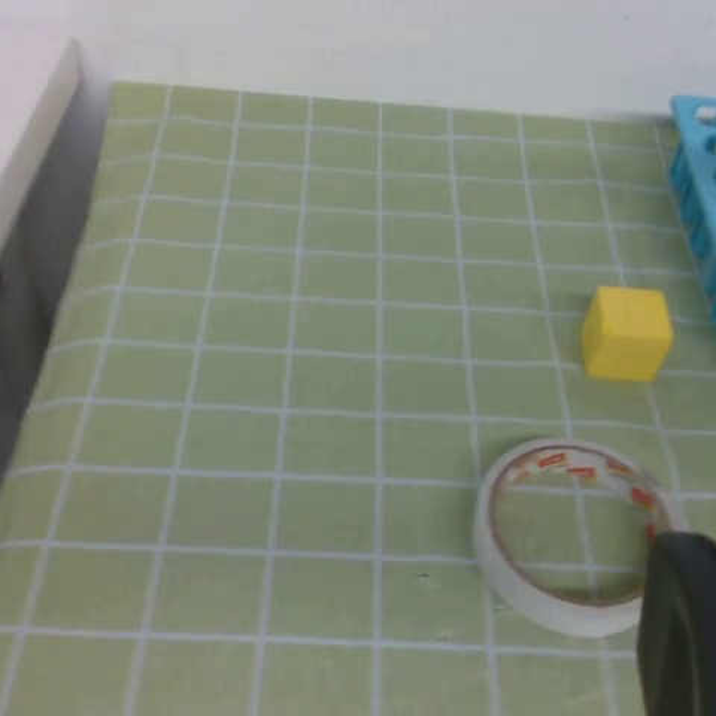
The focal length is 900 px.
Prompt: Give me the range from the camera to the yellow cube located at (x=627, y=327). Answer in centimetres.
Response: In camera coordinates, the yellow cube located at (x=627, y=327) has a depth of 49.8 cm.

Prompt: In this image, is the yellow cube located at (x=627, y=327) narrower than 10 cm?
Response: Yes

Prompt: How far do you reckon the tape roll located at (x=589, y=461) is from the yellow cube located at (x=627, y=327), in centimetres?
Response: The direct distance between the tape roll located at (x=589, y=461) and the yellow cube located at (x=627, y=327) works out to 8.3 cm.

